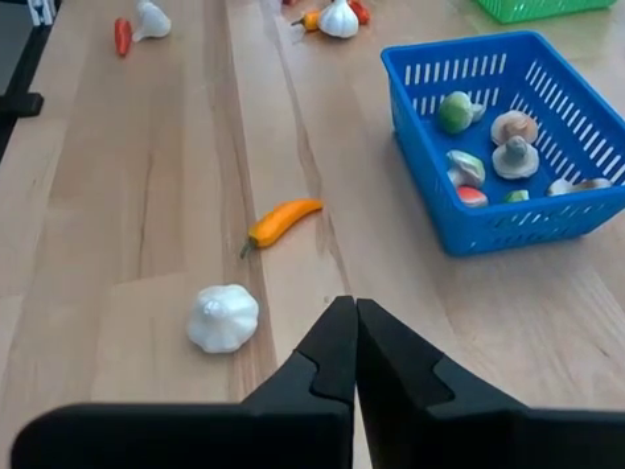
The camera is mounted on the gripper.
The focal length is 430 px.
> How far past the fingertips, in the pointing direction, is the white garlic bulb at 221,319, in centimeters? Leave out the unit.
8.6
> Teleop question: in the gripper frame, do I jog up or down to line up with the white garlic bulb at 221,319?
down
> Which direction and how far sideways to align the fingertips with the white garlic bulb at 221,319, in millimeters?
left by 57
